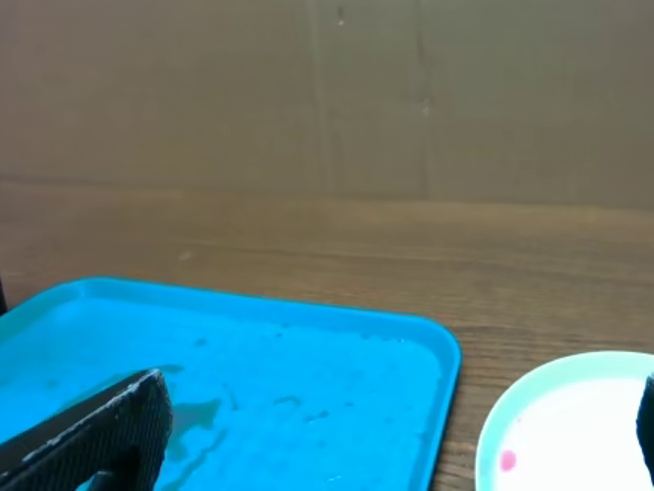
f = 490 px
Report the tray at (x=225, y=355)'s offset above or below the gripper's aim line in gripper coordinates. The up/down move of the end effector in its own frame that lines it up with the tray at (x=225, y=355) is 19 centimetres down.
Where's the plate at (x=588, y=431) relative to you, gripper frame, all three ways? Looks like 11 centimetres right, 17 centimetres down and 15 centimetres forward.
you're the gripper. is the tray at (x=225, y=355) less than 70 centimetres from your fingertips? yes
